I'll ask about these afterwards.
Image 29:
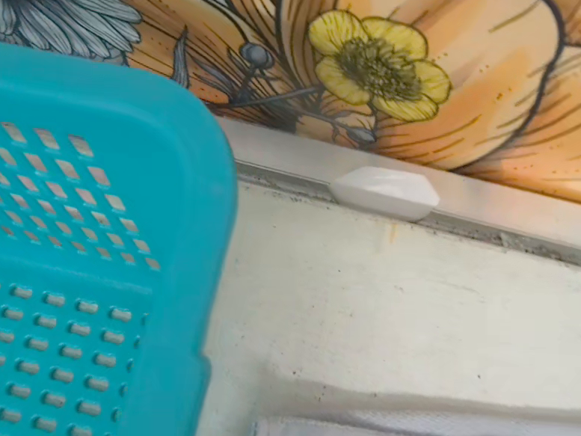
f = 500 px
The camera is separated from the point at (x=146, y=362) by 11.7 cm.
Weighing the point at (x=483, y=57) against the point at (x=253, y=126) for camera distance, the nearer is the point at (x=483, y=57).
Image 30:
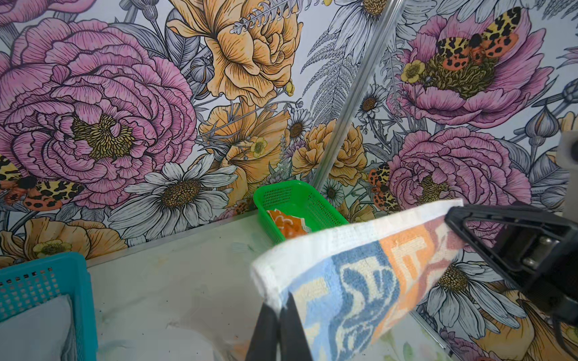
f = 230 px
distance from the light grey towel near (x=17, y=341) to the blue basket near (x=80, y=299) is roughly 10.9 cm
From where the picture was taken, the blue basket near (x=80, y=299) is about 38.4 cm away.
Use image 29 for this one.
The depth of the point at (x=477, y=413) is 19.4 cm.
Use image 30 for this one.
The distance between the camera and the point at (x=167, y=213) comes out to 62.4 cm.
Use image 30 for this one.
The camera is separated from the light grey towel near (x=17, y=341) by 36.3 cm.
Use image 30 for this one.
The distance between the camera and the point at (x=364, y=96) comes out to 79.6 cm.
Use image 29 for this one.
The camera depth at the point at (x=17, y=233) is 22.4 cm.
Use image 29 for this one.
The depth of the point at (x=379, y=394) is 20.2 cm.
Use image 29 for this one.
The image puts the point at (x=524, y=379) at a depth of 19.6 cm.
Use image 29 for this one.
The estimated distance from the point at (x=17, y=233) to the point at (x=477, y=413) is 20.1 cm.
